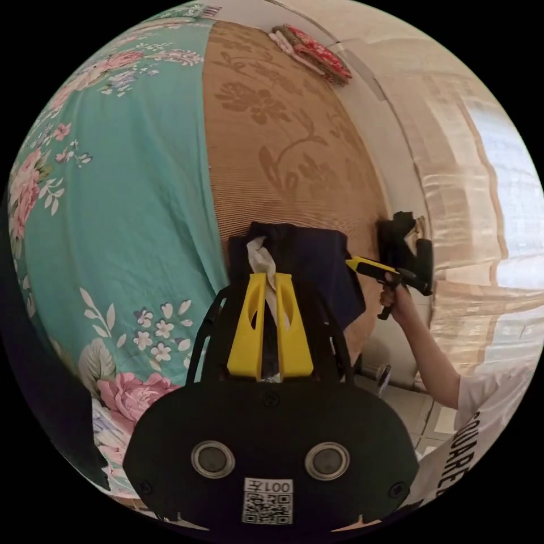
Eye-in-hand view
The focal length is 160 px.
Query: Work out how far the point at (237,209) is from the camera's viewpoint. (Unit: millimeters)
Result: 193
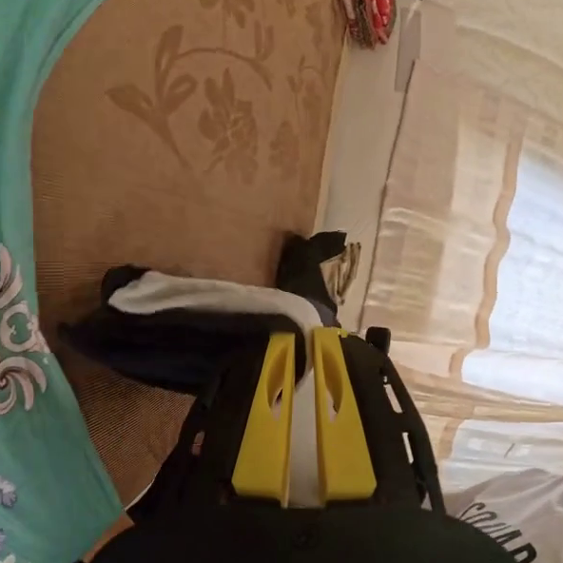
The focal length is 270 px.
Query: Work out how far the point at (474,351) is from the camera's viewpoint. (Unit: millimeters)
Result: 990
